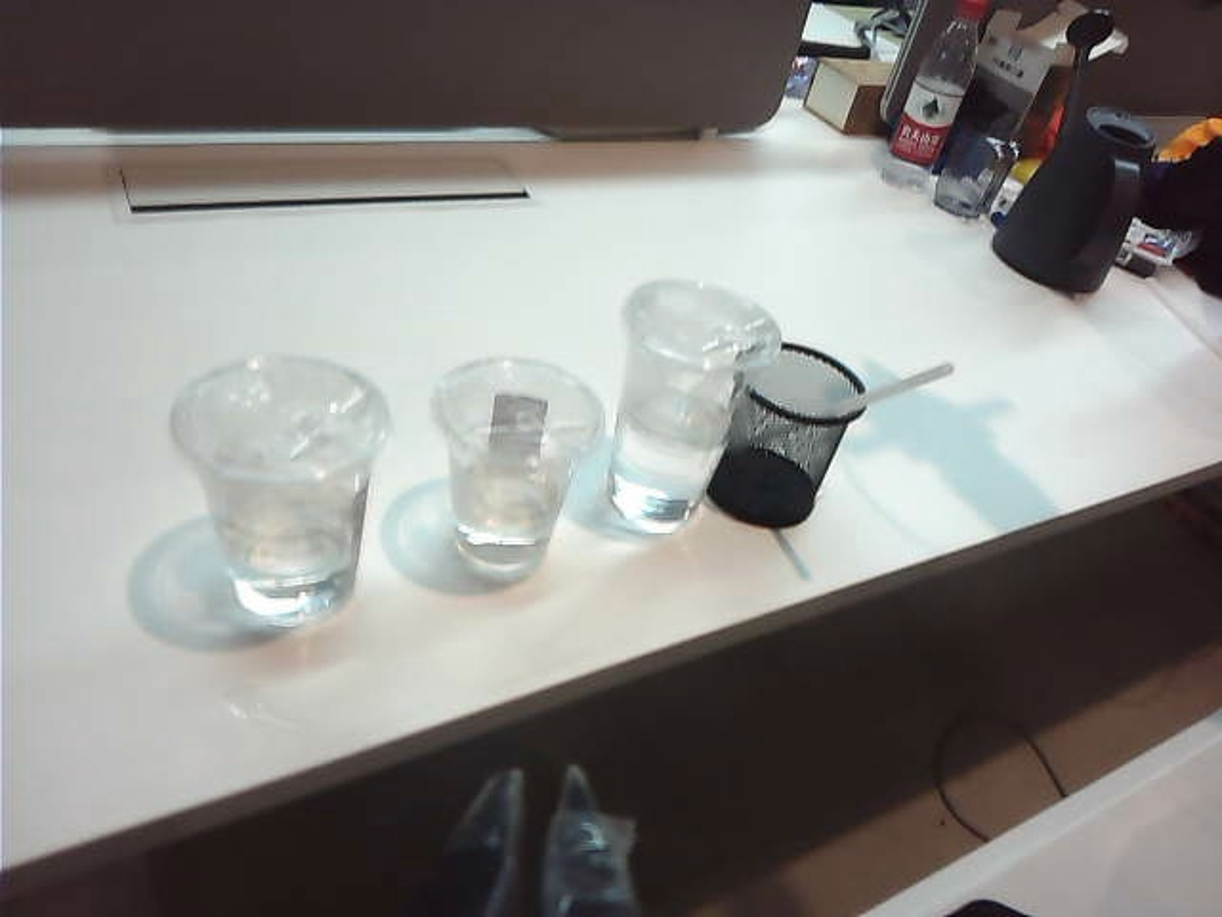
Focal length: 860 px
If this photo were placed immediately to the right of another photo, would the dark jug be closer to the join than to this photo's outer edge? no
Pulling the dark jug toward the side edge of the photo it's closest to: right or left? right
